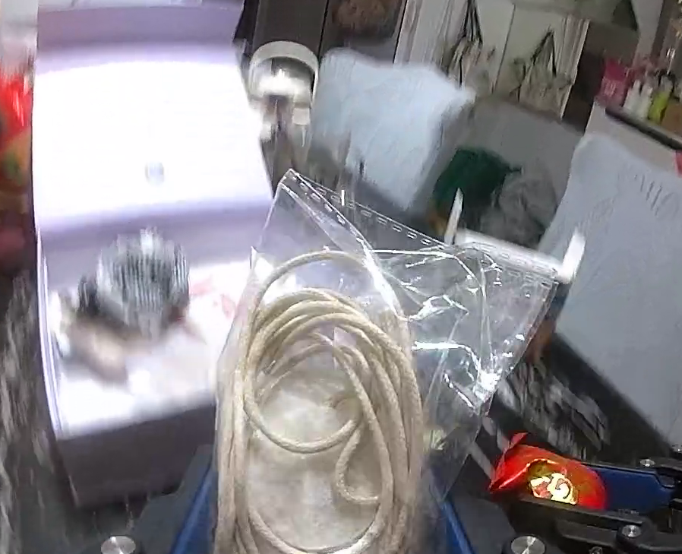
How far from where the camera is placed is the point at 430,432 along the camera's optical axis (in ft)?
0.31

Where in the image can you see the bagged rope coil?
(320, 431)

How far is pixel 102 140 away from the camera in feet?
1.23

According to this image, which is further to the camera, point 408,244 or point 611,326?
point 611,326

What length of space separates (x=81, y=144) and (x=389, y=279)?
0.38 metres

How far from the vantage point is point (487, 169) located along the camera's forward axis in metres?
2.13

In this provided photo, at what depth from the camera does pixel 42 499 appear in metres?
0.20

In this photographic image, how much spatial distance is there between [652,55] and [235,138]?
81.93 inches

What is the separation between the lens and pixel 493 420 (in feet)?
1.07

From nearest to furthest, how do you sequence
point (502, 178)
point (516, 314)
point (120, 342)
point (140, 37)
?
point (516, 314) < point (120, 342) < point (140, 37) < point (502, 178)

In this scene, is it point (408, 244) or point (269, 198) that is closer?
point (408, 244)

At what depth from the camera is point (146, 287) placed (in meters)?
0.31

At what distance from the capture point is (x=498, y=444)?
0.30 metres

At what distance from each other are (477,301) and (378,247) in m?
0.03

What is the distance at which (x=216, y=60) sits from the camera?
468 mm

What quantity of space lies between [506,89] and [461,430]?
260.5 cm

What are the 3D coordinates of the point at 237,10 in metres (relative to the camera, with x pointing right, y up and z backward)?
(-0.111, 0.304, -0.456)

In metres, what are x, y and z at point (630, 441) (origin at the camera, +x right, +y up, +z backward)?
(0.256, -0.134, -0.332)
